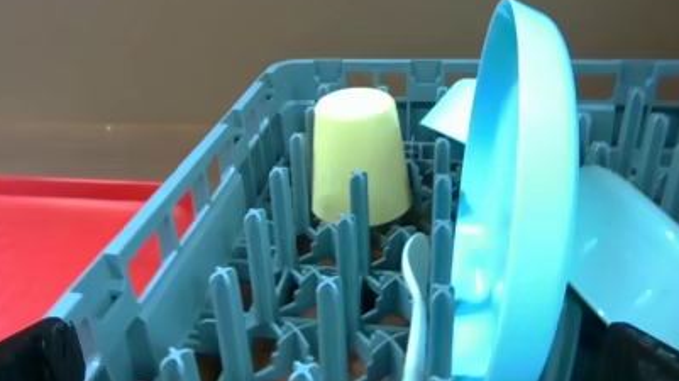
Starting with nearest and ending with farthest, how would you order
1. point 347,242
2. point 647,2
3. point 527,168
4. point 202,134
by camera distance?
point 527,168 → point 347,242 → point 647,2 → point 202,134

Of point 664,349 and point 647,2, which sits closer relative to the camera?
point 664,349

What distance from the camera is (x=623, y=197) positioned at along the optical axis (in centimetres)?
24.8

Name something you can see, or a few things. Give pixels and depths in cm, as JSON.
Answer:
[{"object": "rack", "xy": [222, 165], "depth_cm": 38.7}]

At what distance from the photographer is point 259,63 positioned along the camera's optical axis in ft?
2.052

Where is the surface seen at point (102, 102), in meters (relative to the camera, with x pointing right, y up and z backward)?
(-0.297, 0.111, -0.678)

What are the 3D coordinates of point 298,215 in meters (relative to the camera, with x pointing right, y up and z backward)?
(-0.032, -0.019, -0.432)

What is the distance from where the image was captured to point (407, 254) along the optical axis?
1.115 feet

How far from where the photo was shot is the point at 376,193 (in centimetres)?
38.7

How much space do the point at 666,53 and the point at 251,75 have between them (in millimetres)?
452

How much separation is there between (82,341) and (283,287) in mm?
153

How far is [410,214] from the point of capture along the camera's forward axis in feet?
1.393

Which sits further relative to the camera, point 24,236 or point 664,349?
point 24,236

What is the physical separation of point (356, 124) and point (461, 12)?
272mm

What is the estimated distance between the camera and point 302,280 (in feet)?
1.239

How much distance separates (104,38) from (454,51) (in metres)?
0.409

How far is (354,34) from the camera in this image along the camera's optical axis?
59.5 centimetres

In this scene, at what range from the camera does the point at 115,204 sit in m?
0.505
